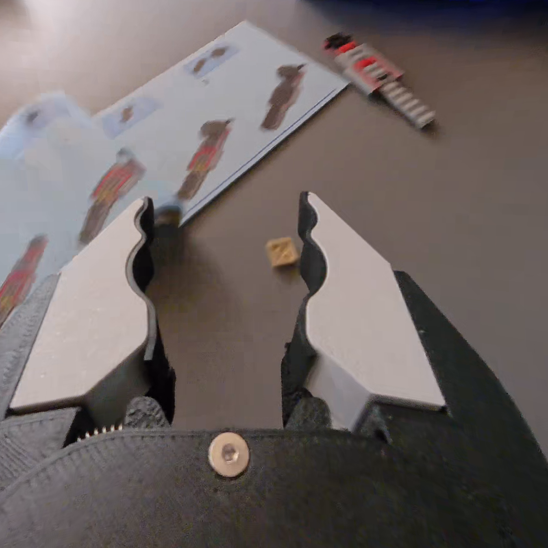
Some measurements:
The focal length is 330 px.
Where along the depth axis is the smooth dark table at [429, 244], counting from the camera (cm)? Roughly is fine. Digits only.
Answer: 24
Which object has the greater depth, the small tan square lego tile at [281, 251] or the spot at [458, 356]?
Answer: small tan square lego tile at [281, 251]
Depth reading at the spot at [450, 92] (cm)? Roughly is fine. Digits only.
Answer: 29
